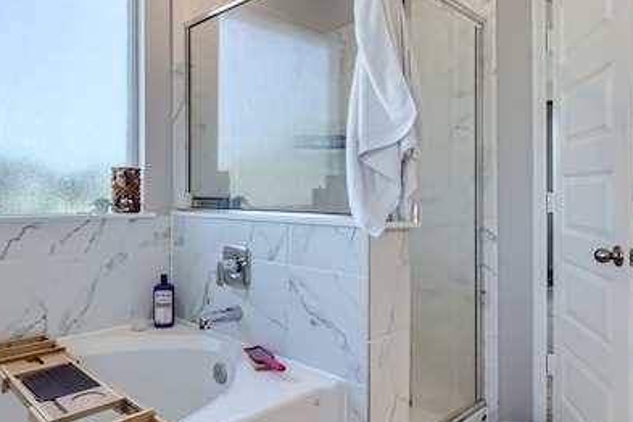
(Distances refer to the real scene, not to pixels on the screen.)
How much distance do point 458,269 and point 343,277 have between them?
0.96 m

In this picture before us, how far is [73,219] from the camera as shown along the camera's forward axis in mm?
1786

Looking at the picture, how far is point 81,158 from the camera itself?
1917 mm

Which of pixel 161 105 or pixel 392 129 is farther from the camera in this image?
pixel 161 105

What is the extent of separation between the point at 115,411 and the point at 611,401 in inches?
63.2

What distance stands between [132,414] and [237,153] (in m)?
1.23

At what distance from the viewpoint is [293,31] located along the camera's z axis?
2.08m

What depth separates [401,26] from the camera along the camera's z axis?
1.54m

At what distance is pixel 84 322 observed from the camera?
185 cm

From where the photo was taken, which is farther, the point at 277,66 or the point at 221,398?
the point at 277,66

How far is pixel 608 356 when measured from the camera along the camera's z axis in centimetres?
175

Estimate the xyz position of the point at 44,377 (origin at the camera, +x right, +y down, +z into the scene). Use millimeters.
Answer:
(-851, 518, 1429)

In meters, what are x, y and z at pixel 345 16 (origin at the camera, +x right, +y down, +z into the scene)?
(0.10, -0.70, 1.69)

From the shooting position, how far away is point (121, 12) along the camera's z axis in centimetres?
203

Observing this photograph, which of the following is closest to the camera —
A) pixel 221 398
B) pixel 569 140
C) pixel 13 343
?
pixel 221 398

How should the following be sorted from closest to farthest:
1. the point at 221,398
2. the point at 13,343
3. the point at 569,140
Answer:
the point at 221,398, the point at 13,343, the point at 569,140

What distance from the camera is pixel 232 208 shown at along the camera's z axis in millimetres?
2031

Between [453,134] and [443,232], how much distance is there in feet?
1.47

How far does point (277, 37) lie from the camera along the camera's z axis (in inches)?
83.1

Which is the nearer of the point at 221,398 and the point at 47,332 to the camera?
the point at 221,398

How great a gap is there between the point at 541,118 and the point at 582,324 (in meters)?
0.91

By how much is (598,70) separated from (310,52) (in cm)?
108

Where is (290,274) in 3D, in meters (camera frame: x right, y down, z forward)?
(-0.10, 0.22, 1.66)
